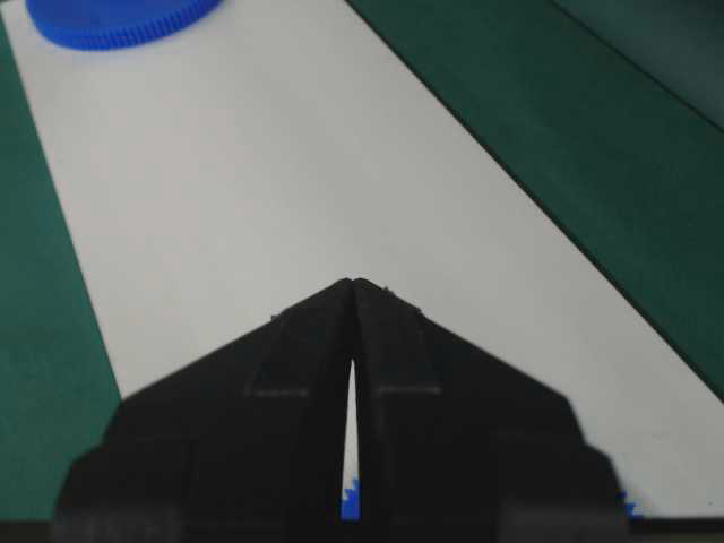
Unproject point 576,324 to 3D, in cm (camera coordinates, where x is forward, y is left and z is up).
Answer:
(31.9, -9.5, -1.8)

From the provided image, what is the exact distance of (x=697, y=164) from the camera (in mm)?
362

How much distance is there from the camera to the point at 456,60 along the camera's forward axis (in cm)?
44.3

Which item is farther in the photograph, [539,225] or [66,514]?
[539,225]

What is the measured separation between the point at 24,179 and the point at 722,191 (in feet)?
1.303

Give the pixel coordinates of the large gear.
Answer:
(119, 20)

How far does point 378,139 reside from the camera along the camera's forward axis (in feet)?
1.350

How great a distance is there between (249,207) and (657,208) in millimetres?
208

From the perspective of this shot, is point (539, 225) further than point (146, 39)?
No

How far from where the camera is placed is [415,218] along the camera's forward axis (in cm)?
37.3

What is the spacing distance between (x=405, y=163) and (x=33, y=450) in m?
0.233

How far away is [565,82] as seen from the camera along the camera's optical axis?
414 mm

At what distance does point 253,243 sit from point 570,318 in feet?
0.538

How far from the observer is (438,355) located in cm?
9.9

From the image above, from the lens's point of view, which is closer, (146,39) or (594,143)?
(594,143)

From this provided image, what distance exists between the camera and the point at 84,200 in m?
0.433

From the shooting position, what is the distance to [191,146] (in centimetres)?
44.1

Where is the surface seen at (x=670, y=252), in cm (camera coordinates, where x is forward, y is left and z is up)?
(33.6, -14.3, 1.3)

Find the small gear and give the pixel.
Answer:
[348, 505]
